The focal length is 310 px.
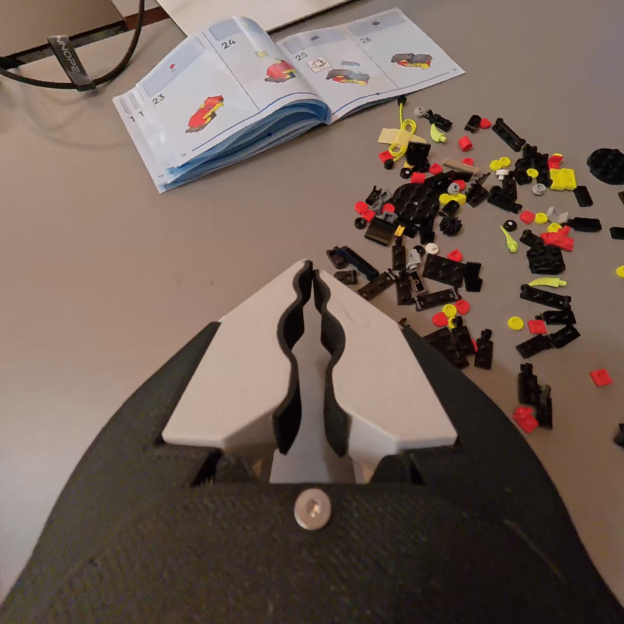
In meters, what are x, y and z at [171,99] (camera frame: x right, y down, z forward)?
(-0.101, -0.154, 0.218)

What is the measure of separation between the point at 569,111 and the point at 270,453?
1.094 feet

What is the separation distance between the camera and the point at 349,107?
8.98 inches

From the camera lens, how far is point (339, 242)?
19.7 centimetres

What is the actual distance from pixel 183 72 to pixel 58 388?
0.224m

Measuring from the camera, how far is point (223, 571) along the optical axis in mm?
46

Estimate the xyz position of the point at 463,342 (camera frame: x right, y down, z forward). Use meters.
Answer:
(0.084, 0.016, 0.171)

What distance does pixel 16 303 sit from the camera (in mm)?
181

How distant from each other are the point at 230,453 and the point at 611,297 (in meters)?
0.238

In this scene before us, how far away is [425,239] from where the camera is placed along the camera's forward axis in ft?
0.642

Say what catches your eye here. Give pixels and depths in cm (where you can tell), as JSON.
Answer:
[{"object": "open instruction booklet", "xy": [269, 96], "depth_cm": 19.8}, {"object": "black cable", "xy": [64, 85]}]

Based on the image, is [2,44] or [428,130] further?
[2,44]

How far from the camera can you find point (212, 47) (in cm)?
21.5

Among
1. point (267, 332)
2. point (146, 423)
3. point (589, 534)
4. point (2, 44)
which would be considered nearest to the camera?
point (146, 423)

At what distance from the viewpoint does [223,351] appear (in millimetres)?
87

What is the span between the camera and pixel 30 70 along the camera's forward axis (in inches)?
9.54

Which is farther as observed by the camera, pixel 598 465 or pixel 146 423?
pixel 598 465

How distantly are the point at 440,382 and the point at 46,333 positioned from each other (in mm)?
205
